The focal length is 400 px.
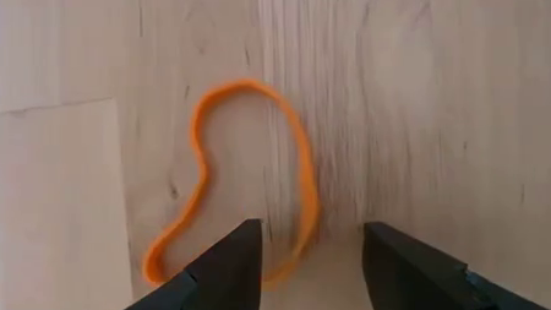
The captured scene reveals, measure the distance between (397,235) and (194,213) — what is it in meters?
0.055

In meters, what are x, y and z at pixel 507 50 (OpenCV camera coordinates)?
(0.056, -0.025, 0.095)

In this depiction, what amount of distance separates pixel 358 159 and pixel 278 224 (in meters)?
0.027

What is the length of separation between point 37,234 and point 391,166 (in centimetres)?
10.7

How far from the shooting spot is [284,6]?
107 mm

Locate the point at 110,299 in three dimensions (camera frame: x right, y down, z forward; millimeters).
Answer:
(-49, 43, 115)

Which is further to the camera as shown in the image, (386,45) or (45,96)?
(45,96)

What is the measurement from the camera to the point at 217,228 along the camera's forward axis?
109 mm

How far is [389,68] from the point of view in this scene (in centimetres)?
10.1

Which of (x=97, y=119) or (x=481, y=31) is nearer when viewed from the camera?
(x=481, y=31)

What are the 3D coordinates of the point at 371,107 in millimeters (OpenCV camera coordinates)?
(24, -12, 101)

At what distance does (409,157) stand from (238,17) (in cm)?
5.9

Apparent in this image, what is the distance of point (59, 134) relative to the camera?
12.1 centimetres

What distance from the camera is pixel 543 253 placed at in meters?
0.091

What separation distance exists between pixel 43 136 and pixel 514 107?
0.431ft

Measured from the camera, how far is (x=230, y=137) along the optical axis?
109mm

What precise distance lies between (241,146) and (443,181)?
5.3 cm

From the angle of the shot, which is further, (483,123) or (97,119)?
(97,119)

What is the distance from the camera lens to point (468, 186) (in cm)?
9.6

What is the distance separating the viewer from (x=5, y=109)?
0.411 ft

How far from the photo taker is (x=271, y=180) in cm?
10.6
